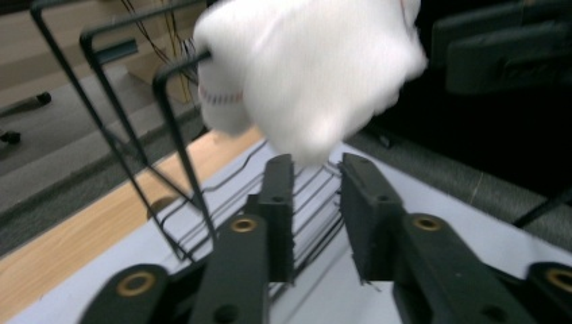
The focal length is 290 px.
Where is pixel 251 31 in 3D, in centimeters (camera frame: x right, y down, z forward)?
(-1.3, -4.7, 10.6)

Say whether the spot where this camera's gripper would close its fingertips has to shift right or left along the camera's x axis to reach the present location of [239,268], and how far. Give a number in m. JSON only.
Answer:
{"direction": "left", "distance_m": 0.019}

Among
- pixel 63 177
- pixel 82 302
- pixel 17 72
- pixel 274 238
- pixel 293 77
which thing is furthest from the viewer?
pixel 63 177

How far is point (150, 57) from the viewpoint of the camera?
1.552 meters

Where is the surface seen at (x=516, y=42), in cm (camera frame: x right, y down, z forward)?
(9.5, -5.0, 12.1)

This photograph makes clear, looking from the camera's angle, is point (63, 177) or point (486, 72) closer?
point (486, 72)

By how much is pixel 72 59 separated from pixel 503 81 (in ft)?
4.652

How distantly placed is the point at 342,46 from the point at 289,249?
0.087m

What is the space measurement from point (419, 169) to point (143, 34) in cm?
132.6

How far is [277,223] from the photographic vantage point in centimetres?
7.7

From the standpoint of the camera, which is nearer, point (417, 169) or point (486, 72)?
point (486, 72)

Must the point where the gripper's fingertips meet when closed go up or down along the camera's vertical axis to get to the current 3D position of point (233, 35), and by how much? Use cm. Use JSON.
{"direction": "up", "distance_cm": 5.2}

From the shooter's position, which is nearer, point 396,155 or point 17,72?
point 17,72

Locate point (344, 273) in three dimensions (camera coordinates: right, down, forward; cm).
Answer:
(6.3, 12.1, 31.8)

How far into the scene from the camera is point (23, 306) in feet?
1.003

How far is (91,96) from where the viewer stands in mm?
1672

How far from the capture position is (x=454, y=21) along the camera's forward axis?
14.9 cm

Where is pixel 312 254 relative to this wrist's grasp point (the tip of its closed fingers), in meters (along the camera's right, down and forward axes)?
(0.020, 0.098, 0.220)

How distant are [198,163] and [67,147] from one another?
128.3 centimetres

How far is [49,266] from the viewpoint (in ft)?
1.106

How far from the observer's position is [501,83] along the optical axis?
0.423 ft

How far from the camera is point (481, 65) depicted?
0.126 m

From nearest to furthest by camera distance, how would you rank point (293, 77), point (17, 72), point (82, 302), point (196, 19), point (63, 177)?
point (293, 77) < point (82, 302) < point (17, 72) < point (63, 177) < point (196, 19)

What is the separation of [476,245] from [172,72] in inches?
15.02

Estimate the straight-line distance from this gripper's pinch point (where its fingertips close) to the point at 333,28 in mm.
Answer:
63

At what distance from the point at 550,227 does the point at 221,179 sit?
127.3 centimetres

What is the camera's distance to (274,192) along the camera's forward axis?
80 millimetres
